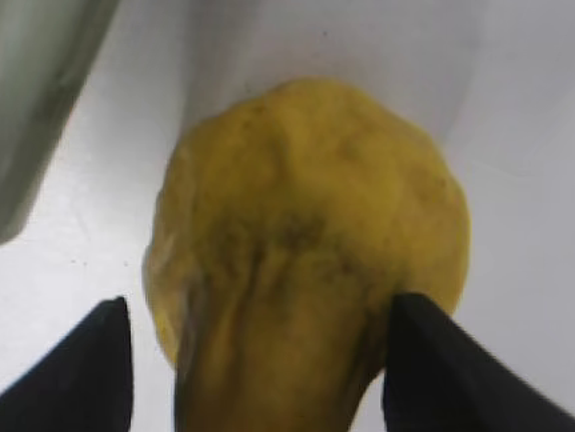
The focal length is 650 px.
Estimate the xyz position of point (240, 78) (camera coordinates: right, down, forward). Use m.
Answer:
(-0.011, -0.034, 0.159)

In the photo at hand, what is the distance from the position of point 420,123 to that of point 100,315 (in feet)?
0.32

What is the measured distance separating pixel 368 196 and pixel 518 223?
84 millimetres

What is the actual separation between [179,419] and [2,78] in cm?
5.8

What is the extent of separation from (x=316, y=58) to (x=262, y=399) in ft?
0.30

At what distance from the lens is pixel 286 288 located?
10.7cm

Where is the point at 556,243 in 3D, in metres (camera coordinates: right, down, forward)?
(0.076, 0.008, 0.188)

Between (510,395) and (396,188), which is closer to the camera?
(510,395)

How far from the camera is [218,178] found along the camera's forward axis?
4.86 inches

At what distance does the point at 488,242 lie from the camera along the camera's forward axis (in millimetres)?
185

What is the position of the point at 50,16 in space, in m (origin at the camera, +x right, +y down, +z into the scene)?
(-0.035, -0.029, 0.095)

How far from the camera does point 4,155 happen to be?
0.336 ft

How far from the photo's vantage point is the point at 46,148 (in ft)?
0.36

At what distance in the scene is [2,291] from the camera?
172 millimetres

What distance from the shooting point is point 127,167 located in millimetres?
164

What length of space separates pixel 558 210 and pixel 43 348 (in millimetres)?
147

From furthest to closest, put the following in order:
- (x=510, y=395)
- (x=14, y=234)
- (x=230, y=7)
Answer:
(x=230, y=7), (x=14, y=234), (x=510, y=395)

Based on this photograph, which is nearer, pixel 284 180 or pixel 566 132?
pixel 284 180

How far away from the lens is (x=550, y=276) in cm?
19.2

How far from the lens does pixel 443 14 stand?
0.16 metres

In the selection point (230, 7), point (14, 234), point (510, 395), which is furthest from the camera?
point (230, 7)

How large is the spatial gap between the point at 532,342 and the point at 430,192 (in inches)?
3.83

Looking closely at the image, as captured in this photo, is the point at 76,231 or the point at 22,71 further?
the point at 76,231
